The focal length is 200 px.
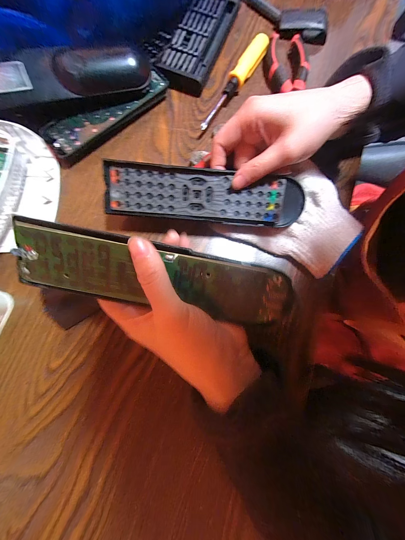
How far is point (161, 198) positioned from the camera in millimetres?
194

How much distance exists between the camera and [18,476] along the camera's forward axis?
16.7cm

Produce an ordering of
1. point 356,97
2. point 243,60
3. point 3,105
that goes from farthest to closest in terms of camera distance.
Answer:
point 243,60, point 3,105, point 356,97

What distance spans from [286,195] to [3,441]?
34.2 cm

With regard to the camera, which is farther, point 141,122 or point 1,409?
point 141,122

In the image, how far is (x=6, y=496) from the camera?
0.163 meters

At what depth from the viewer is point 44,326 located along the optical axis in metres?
0.192

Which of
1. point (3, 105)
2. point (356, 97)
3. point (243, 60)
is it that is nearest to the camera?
point (356, 97)

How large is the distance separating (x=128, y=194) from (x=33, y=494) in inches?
10.73

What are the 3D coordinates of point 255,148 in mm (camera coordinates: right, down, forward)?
(50, -115, 185)

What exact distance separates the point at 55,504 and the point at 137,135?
1.214ft

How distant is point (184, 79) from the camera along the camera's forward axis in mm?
239

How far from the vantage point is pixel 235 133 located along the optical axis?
0.171m

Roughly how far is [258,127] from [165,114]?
14.6cm

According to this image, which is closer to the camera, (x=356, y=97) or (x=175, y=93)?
(x=356, y=97)

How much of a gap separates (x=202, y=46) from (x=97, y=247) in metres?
0.303

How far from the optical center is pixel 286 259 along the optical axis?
0.219 m

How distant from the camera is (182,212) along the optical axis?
0.197m

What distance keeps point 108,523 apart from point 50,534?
45mm

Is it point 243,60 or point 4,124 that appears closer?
point 4,124

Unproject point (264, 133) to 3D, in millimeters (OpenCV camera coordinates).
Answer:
(53, -117, 168)

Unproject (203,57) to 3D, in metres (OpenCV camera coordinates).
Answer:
(0.001, -0.270, 0.249)

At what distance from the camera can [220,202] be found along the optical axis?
0.195 metres
